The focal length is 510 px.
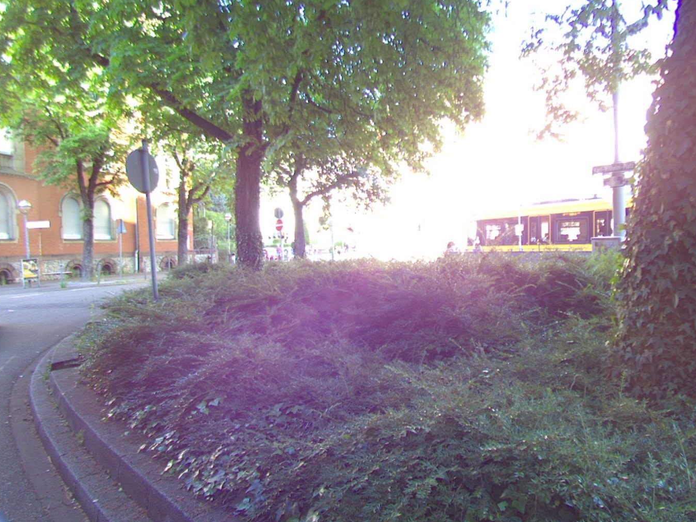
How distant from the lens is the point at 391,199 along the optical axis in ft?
79.6

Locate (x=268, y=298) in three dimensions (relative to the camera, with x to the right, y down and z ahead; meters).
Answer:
(-0.80, 0.36, 5.31)

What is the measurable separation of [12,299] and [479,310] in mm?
19300

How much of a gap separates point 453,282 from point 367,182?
15.2 metres

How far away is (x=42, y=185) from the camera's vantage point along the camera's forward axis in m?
27.8

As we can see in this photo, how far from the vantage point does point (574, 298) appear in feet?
19.8

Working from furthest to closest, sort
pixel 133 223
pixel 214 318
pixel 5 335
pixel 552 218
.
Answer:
1. pixel 133 223
2. pixel 552 218
3. pixel 5 335
4. pixel 214 318

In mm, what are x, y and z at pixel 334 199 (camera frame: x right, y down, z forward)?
(-556, -2678, 22842)

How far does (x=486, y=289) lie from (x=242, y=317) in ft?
8.89

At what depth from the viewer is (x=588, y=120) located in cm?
827

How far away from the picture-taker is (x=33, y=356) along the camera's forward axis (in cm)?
802

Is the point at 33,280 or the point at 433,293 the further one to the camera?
the point at 33,280

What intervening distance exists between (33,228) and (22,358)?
715 inches

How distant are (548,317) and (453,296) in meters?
1.20

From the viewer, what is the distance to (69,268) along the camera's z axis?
95.6ft

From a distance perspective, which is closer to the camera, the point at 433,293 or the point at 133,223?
the point at 433,293

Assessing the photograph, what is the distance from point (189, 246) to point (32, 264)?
1371 cm

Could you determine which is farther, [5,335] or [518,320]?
[5,335]

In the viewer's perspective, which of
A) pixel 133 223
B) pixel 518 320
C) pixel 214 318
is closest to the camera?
pixel 518 320

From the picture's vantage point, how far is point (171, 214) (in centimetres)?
3588

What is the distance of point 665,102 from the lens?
3.16m

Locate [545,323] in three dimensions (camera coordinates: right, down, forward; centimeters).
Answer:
(217, 67, 552)

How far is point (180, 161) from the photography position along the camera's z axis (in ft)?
100
